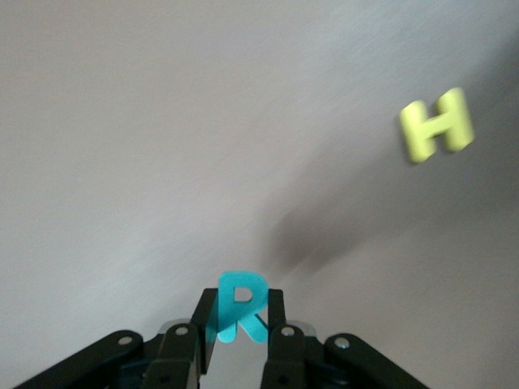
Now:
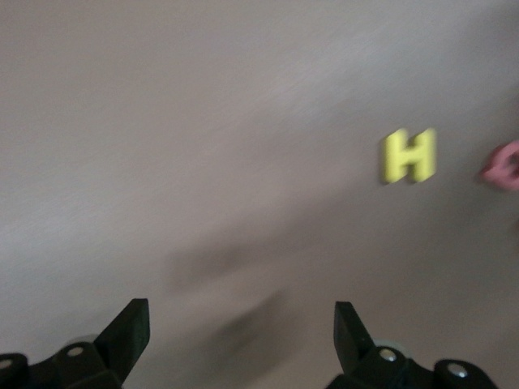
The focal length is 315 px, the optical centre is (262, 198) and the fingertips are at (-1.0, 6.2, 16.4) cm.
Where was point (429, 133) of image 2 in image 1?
[453, 94]
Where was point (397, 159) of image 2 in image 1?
[421, 133]
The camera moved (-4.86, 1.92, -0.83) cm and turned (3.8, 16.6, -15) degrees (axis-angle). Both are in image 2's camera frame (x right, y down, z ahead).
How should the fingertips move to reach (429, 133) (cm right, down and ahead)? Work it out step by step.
In image 1: (453, 94)
Lens distortion: small
Corrected for the turn = (453, 94) rotated by (-3.8, -16.6, 15) degrees = (358, 162)
Parallax in x = 358 - 429 = -71 px
Pixels from centre = 358 - 262 = 96 px
Depth = (focal length × move right - pixels from centre × move ahead) / parallax = (315 × (-4.86) - 96 × (-0.83)) / (-71) = (-1530.9 - (-79.68)) / (-71) = -1451.22 / (-71) = 20.4 cm
Right of the camera = (x - centre x) × depth / focal length = (429 - 262) × 20.4 / 315 = 10.8 cm
Down from the camera = (y - centre y) × depth / focal length = (133 - 198) × 20.4 / 315 = -4.2 cm
From the fingertips = (right, down, depth) - fingertips = (10.8, -4.2, 20.4) - (-1.0, 6.2, 16.4) = (11.8, -10.4, 4.0) cm
Would closing now pinch that exact spot? no
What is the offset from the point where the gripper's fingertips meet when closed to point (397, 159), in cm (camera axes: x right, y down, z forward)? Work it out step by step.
In image 1: (421, 133)
Lens distortion: small
Corrected for the turn = (421, 133) rotated by (-3.8, -16.6, 15) degrees = (326, 187)
Parallax in x = 326 - 397 = -71 px
Pixels from centre = 326 - 262 = 64 px
Depth = (focal length × move right - pixels from centre × move ahead) / parallax = (315 × (-4.86) - 64 × (-0.83)) / (-71) = (-1530.9 - (-53.12)) / (-71) = -1477.78 / (-71) = 20.8 cm
Right of the camera = (x - centre x) × depth / focal length = (397 - 262) × 20.8 / 315 = 8.9 cm
Down from the camera = (y - centre y) × depth / focal length = (159 - 198) × 20.8 / 315 = -2.6 cm
From the fingertips = (right, down, depth) - fingertips = (8.9, -2.6, 20.8) - (-1.0, 6.2, 16.4) = (9.9, -8.8, 4.4) cm
Would closing now pinch that exact spot? no
